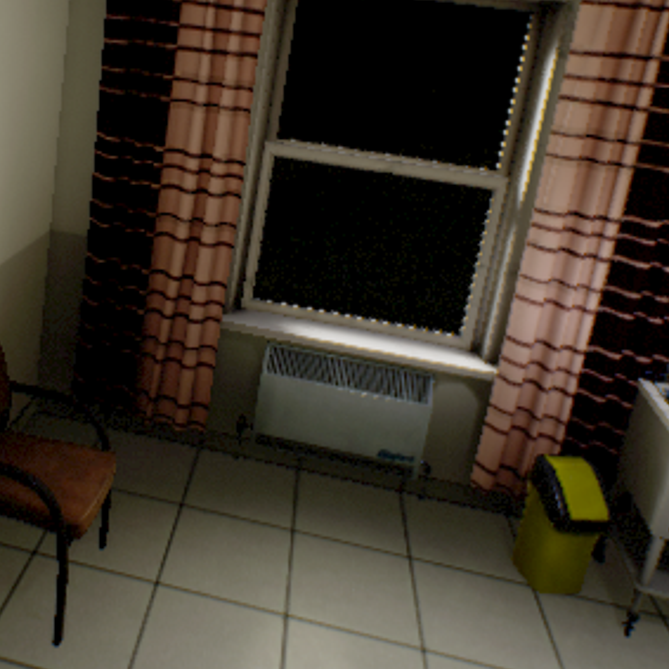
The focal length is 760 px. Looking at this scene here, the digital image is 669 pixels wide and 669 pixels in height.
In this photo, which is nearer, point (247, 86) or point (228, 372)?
point (247, 86)

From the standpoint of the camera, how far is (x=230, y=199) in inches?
134

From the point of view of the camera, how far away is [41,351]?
150 inches

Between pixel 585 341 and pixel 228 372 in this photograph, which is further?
pixel 228 372

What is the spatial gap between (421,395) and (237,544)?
1080 mm

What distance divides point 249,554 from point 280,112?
195 cm

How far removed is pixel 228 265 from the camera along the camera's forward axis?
3.48 meters

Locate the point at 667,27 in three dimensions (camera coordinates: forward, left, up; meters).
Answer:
(3.10, -1.28, 1.22)

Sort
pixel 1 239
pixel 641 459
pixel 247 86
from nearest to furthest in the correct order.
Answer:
pixel 1 239 < pixel 247 86 < pixel 641 459

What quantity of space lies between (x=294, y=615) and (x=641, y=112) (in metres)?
2.37

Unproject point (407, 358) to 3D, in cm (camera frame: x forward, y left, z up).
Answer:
(369, -30, -8)

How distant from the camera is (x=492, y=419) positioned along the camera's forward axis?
12.3 feet

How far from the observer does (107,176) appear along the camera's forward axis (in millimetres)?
3270

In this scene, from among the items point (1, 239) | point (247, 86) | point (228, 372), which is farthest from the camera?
point (228, 372)

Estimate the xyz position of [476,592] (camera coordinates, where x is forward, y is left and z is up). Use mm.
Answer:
(3513, -525, -1000)

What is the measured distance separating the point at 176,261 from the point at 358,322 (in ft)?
3.16

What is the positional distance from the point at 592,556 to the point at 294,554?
4.56ft

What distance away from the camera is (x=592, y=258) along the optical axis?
11.3 feet

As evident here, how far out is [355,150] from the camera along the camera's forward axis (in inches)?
141

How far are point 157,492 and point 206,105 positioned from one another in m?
1.78

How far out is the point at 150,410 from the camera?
3.71 metres

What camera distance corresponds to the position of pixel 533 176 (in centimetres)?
345

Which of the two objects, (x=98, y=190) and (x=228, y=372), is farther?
(x=228, y=372)
